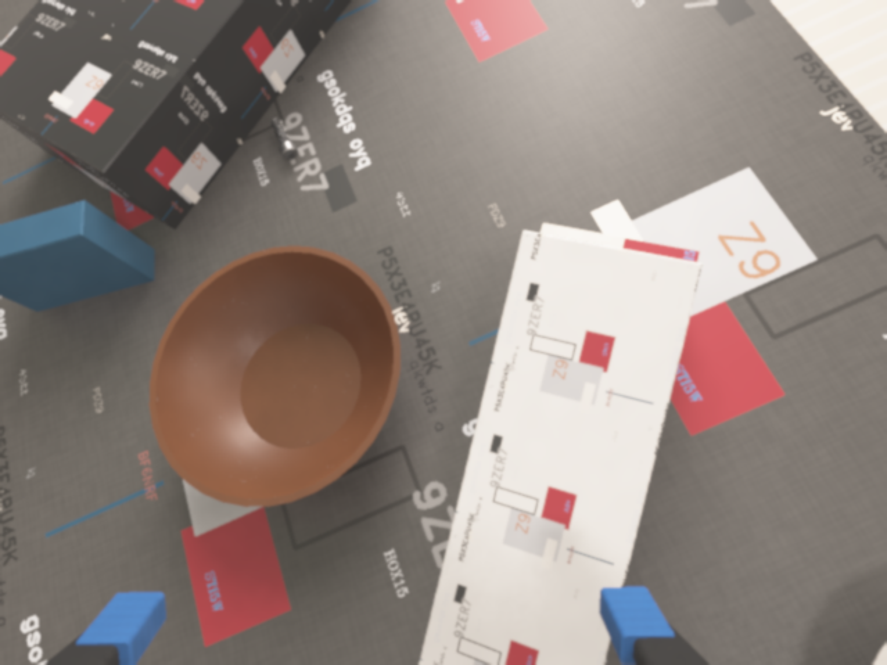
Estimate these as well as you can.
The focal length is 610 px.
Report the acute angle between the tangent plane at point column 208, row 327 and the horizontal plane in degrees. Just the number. 56
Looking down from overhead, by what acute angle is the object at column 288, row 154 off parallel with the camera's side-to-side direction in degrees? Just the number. 64
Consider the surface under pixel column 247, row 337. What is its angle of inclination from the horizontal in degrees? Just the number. 37
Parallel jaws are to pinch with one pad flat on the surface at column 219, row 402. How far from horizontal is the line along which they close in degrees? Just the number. 49
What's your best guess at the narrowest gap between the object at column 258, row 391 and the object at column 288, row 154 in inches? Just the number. 3.0
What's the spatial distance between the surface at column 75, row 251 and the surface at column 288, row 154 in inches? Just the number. 4.6
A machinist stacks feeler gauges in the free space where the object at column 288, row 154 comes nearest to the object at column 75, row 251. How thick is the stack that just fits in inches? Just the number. 3.4
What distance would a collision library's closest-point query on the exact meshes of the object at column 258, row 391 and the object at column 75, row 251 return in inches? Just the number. 2.0
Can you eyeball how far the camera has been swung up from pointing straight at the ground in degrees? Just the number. 22
